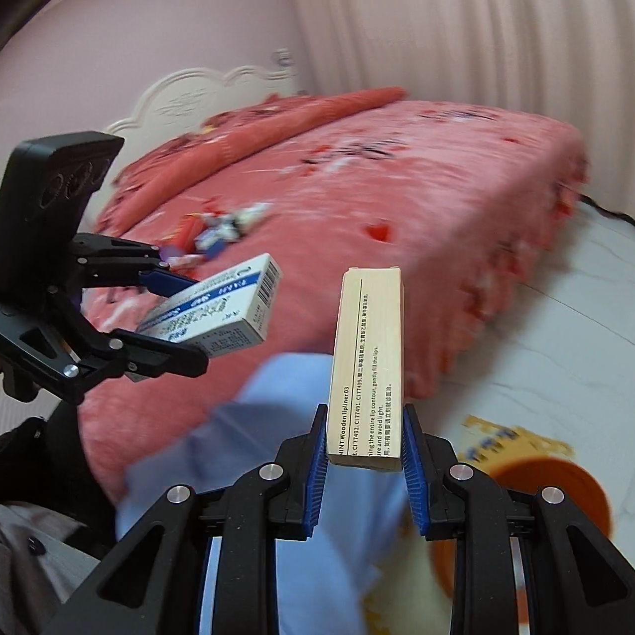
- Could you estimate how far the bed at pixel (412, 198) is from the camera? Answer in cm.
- about 45.5cm
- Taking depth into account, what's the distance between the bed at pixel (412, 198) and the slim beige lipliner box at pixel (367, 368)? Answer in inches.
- about 16.5in
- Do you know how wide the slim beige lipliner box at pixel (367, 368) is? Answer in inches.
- about 1.1in
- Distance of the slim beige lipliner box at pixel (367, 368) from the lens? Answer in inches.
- about 4.6in
